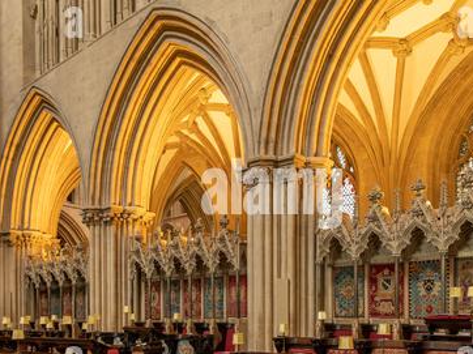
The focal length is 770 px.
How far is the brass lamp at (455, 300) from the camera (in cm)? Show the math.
Opposite edges: (455, 286), (455, 312)
Actual size ≈ 34.1 cm
Size in pixels = 312 − 286 = 26 px
Distance = focal length × actual size / size in pixels = 770 × 34.1 / 26 = 1009.9 cm
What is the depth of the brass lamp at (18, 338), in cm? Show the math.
Opposite edges: (18, 328), (18, 352)
Actual size ≈ 40.2 cm
Size in pixels = 352 − 328 = 24 px
Distance = focal length × actual size / size in pixels = 770 × 40.2 / 24 = 1289.8 cm
